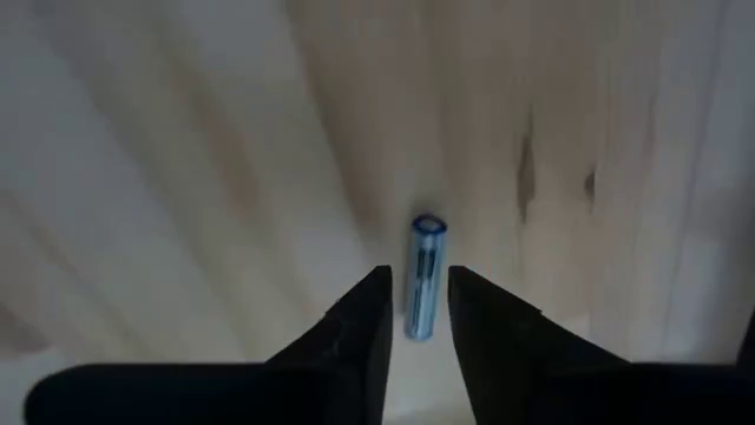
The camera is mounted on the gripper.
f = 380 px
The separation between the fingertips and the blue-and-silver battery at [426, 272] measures 0.011 meters.
